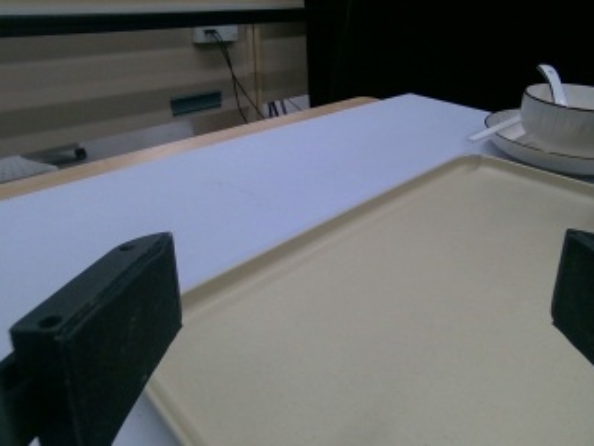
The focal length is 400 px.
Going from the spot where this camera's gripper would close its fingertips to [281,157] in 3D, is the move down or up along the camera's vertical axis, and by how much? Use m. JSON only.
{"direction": "up", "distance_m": 0.079}

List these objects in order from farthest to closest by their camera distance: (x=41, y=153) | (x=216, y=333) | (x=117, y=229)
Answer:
(x=41, y=153), (x=117, y=229), (x=216, y=333)

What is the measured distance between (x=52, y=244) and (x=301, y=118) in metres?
0.399

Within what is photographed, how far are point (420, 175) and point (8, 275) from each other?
32.5 centimetres

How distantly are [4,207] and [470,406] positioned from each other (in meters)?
0.382

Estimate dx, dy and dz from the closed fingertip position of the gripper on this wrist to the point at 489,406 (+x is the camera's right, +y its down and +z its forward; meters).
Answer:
(0.070, 0.075, 0.063)

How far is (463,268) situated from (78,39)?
4.775ft

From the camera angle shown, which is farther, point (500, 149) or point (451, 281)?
point (500, 149)

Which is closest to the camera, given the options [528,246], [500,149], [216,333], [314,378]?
[314,378]

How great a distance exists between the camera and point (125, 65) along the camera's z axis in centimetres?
140.2

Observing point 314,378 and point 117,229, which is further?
point 117,229

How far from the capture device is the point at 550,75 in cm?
43.2

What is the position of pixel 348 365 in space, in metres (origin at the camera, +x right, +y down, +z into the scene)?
(0.026, 0.071, 0.199)

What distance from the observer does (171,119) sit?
155.3 cm

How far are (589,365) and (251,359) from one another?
17.0cm

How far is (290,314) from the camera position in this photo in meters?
0.231

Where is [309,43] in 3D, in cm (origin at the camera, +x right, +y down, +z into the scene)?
(4.6, -65.3, 146.6)

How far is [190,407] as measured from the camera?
7.20 inches

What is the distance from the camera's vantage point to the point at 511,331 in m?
0.213

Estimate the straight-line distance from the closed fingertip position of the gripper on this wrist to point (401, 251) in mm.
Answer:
177

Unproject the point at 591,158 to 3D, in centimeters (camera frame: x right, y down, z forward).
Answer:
(27.6, -6.0, 35.8)

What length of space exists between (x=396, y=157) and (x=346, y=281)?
225 millimetres

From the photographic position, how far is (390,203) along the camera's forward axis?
13.33 inches

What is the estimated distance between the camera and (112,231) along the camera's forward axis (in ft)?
1.038

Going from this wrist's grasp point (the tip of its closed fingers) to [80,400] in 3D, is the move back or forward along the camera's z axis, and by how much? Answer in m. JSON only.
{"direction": "back", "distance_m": 0.054}

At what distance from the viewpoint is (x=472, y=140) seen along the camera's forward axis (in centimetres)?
43.9

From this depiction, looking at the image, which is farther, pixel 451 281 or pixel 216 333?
pixel 451 281
